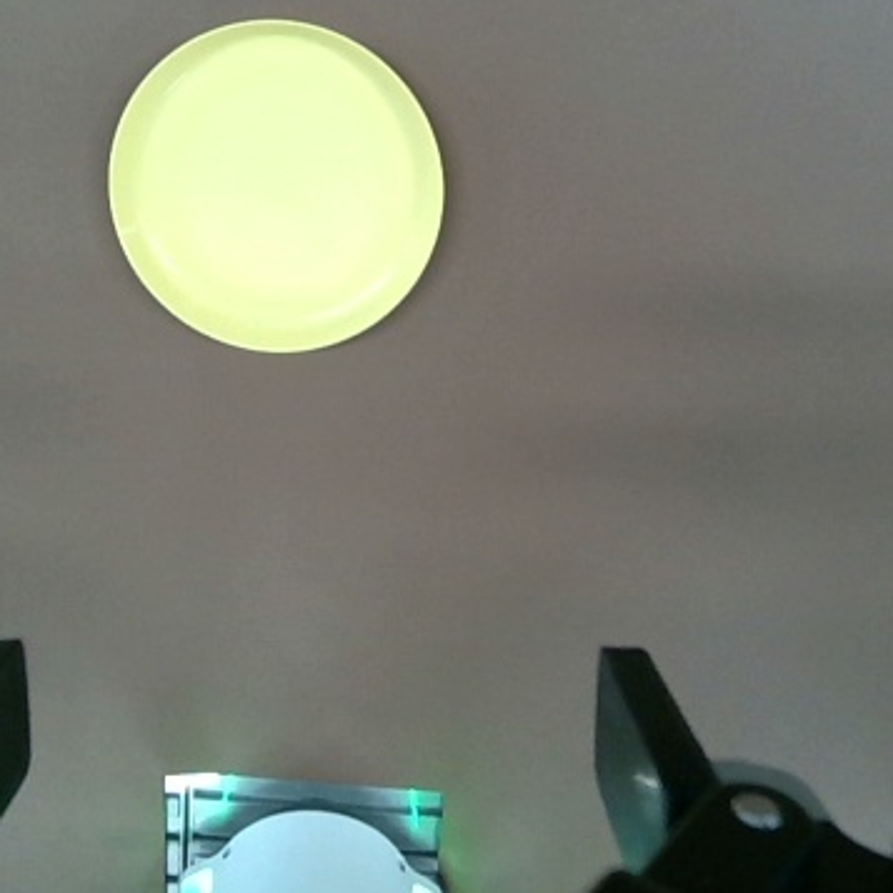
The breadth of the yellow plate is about 18.5 cm.
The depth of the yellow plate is 54.5 cm.
